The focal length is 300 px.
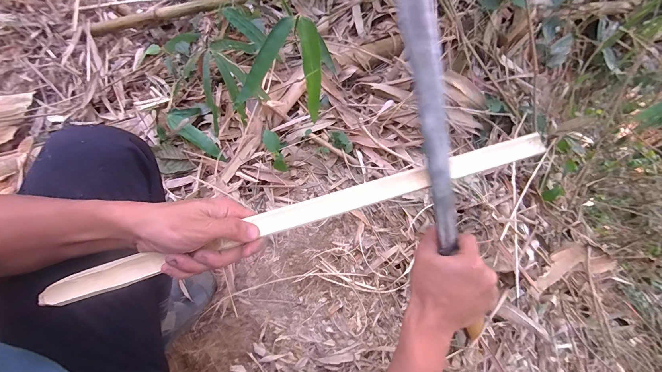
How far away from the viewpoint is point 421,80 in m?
0.274

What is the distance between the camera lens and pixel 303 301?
699mm

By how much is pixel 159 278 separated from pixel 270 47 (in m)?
0.488

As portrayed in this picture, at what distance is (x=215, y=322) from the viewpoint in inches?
26.34

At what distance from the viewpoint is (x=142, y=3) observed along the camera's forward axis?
1.093m

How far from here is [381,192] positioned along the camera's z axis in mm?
325

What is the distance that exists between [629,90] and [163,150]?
263.9 centimetres

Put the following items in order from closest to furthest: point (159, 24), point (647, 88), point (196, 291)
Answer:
1. point (196, 291)
2. point (159, 24)
3. point (647, 88)

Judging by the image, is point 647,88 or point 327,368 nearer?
point 327,368

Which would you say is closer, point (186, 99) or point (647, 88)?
point (186, 99)

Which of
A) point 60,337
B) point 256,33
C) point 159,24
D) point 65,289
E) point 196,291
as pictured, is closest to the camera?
point 65,289

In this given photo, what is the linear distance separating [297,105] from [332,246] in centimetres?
44.4

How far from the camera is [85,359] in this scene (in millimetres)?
376

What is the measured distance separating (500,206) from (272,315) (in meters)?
0.692

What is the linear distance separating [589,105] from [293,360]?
2543mm

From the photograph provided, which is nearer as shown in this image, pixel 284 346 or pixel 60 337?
pixel 60 337

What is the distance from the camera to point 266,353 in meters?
0.651

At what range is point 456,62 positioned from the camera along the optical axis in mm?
969

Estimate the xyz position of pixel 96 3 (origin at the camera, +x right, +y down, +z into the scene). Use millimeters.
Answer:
(-872, -680, 1118)

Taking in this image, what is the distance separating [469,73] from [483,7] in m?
0.197

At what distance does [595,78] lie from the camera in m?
1.994

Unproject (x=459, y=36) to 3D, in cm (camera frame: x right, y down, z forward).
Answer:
(39.7, -46.3, 91.4)

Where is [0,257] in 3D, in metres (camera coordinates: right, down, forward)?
(-0.334, 0.073, 0.303)
